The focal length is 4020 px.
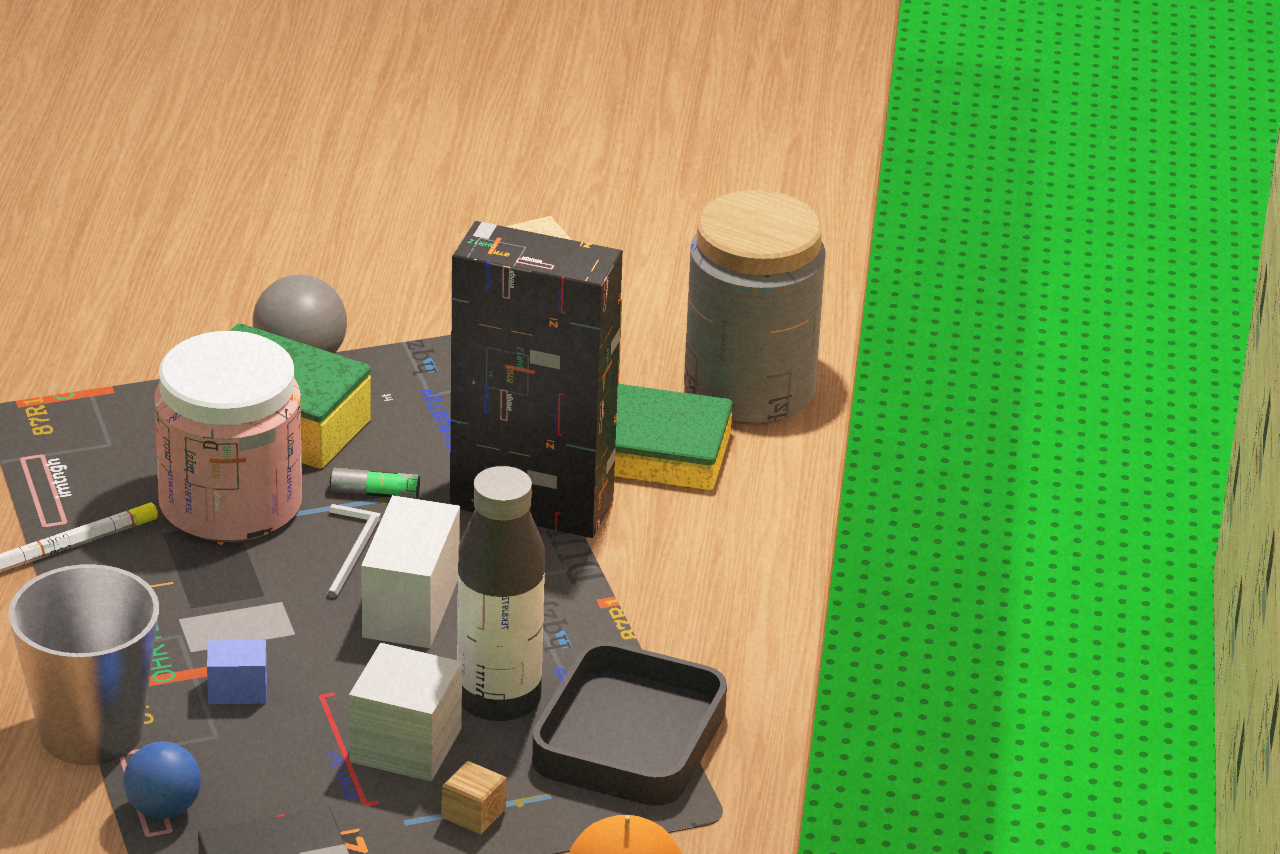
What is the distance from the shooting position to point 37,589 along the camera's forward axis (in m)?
2.116

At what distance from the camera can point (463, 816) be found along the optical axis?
2085 mm

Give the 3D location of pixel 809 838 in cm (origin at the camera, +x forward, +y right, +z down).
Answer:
(311.2, 13.1, 31.8)

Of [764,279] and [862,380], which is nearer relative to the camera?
[764,279]

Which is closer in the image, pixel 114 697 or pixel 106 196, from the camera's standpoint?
pixel 114 697

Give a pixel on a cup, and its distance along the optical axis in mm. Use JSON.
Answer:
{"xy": [86, 658], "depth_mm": 2065}

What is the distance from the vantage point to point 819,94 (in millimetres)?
2710

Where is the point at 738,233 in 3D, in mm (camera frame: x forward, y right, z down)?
(2341, 57, -113)

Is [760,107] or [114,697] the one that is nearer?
[114,697]

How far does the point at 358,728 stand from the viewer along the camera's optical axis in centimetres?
211.5

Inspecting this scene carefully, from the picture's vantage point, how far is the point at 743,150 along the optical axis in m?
2.648

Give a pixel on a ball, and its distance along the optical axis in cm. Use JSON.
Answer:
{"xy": [162, 780], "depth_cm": 206.3}

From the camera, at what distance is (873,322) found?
369.7 cm

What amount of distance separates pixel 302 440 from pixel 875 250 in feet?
5.024

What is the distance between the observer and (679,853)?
6.629 feet

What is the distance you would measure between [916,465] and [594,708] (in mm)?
1380

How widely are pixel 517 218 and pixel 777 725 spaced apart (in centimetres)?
52.1

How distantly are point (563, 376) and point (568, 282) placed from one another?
0.063m

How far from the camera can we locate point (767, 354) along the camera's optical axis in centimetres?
235.9
